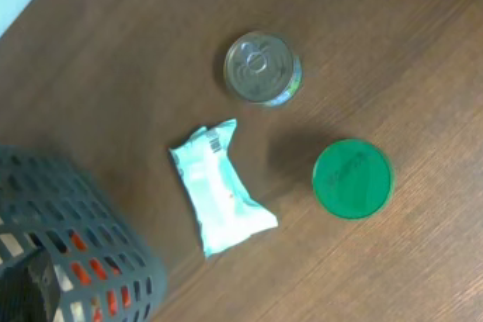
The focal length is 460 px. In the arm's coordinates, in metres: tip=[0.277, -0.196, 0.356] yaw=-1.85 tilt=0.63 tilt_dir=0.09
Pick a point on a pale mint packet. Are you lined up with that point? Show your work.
Pale mint packet: pixel (232, 217)
Where the gripper would land if it went straight down: (380, 201)
Error right in the picture: about -0.148 m
Error up in the picture: about -0.022 m
Picture right, in the arm's axes = (cos(yaw), sin(yaw)) = (cos(-1.85), sin(-1.85)) = (-0.276, -0.961)
Picture up, in the arm's axes = (-sin(yaw), cos(yaw)) = (0.961, -0.276)
Move = error right * picture right + error up * picture up = -0.148 * (-0.276, -0.961) + (-0.022) * (0.961, -0.276) = (0.020, 0.148) m
New position = tip + move = (0.277, -0.196) + (0.020, 0.148) = (0.297, -0.048) m
Length of the move = sqrt(0.020^2 + 0.148^2) = 0.149 m
Lined up (within 0.02 m)? 0.149 >= 0.02, so no
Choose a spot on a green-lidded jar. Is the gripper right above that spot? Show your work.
Green-lidded jar: pixel (354, 168)
Where the gripper would land if it went straight down: (380, 201)
Error right in the picture: about -0.021 m
Error up in the picture: about 0.026 m
Picture right, in the arm's axes = (cos(yaw), sin(yaw)) = (cos(-1.85), sin(-1.85)) = (-0.276, -0.961)
Picture up, in the arm's axes = (-sin(yaw), cos(yaw)) = (0.961, -0.276)
Move = error right * picture right + error up * picture up = -0.021 * (-0.276, -0.961) + 0.026 * (0.961, -0.276) = (0.031, 0.013) m
New position = tip + move = (0.277, -0.196) + (0.031, 0.013) = (0.308, -0.183) m
Length of the move = sqrt(0.031^2 + 0.013^2) = 0.034 m
Lined up (within 0.02 m)? 0.034 >= 0.02, so no
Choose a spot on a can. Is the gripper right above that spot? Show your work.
Can: pixel (263, 69)
Where the gripper would land if it went straight down: (380, 201)
Error right in the picture: about -0.118 m
Error up in the picture: about 0.125 m
Picture right, in the arm's axes = (cos(yaw), sin(yaw)) = (cos(-1.85), sin(-1.85)) = (-0.276, -0.961)
Picture up, in the arm's axes = (-sin(yaw), cos(yaw)) = (0.961, -0.276)
Move = error right * picture right + error up * picture up = -0.118 * (-0.276, -0.961) + 0.125 * (0.961, -0.276) = (0.153, 0.079) m
New position = tip + move = (0.277, -0.196) + (0.153, 0.079) = (0.430, -0.117) m
Length of the move = sqrt(0.153^2 + 0.079^2) = 0.172 m
Lined up (within 0.02 m)? 0.172 >= 0.02, so no
